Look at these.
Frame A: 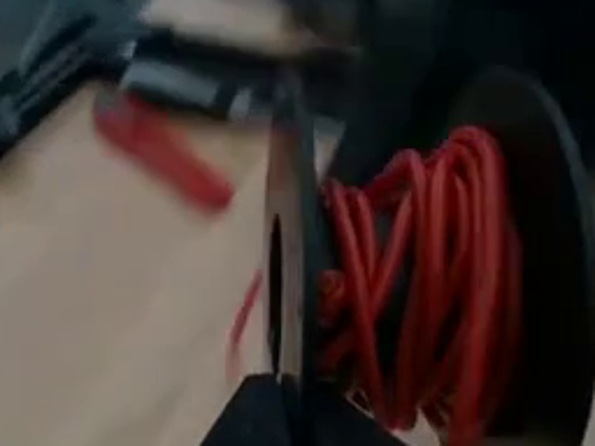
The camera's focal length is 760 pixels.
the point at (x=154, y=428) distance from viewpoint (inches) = 14.2
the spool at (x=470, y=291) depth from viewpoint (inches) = 4.5
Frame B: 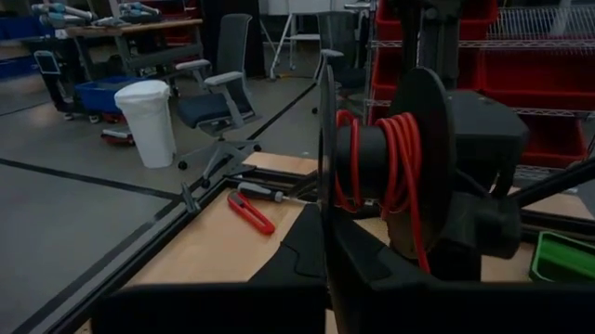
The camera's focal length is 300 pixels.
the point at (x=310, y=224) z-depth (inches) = 3.4
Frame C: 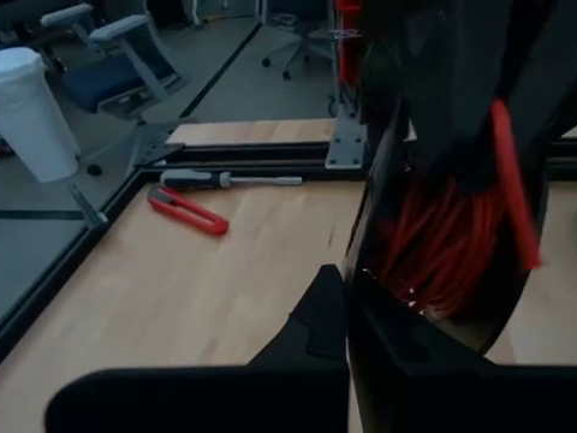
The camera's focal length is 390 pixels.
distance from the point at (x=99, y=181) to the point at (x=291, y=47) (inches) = 76.8
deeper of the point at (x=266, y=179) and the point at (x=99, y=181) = point at (x=99, y=181)
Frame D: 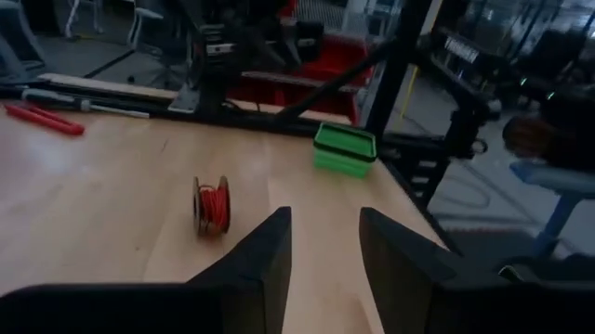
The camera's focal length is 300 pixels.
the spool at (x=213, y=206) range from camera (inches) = 12.9
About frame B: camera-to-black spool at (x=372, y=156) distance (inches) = 4.2
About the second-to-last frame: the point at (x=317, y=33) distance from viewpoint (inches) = 117.4
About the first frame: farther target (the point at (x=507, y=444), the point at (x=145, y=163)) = point at (x=145, y=163)
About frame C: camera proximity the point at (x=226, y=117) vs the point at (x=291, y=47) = point at (x=226, y=117)
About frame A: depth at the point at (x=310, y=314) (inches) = 4.1
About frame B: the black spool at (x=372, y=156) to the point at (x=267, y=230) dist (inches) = 17.8
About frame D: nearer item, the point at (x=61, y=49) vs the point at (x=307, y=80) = point at (x=307, y=80)
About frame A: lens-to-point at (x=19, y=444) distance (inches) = 13.6
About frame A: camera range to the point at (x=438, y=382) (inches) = 4.6
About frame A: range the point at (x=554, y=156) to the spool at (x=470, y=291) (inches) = 0.9
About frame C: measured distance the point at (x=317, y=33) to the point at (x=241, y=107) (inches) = 36.3
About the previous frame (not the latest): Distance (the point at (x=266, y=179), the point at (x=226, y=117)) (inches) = 84.8
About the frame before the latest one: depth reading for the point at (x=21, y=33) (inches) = 126.4
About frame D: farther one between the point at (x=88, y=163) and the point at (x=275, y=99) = point at (x=275, y=99)
